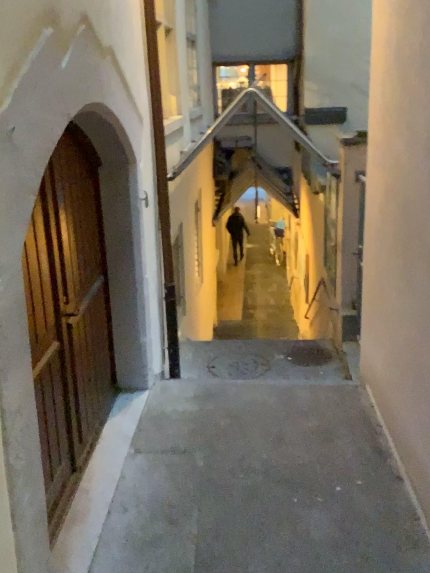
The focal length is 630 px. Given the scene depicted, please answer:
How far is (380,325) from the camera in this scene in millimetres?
4397

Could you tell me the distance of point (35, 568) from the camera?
231cm

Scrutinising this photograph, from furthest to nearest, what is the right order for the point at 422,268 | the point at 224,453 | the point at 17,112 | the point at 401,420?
the point at 224,453
the point at 401,420
the point at 422,268
the point at 17,112

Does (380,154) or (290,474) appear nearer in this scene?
(290,474)

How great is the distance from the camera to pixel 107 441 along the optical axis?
14.0 ft

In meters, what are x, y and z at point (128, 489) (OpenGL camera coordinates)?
(-0.50, -1.17, -3.71)

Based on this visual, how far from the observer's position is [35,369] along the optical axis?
10.6 ft

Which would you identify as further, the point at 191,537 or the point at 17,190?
the point at 191,537

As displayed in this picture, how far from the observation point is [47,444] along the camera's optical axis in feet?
11.0

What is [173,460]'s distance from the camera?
4008mm

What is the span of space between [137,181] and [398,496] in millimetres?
2747

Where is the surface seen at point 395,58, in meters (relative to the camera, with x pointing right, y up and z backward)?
(1.07, 1.35, -3.65)

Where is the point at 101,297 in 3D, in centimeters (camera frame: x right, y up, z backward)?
(-84, -8, -470)

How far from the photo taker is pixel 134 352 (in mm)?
4975

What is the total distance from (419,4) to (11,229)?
7.63 feet

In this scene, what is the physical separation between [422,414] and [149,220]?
2578 mm

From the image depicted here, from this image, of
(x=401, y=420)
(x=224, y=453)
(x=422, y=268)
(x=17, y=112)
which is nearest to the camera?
(x=17, y=112)

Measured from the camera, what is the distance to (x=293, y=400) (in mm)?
4785

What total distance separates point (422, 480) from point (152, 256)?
261 centimetres

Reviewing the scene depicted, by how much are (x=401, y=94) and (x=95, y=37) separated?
1.75 m

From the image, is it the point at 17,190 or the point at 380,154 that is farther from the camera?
the point at 380,154

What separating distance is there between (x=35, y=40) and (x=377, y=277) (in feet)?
9.69

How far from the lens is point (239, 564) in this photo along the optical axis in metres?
3.09
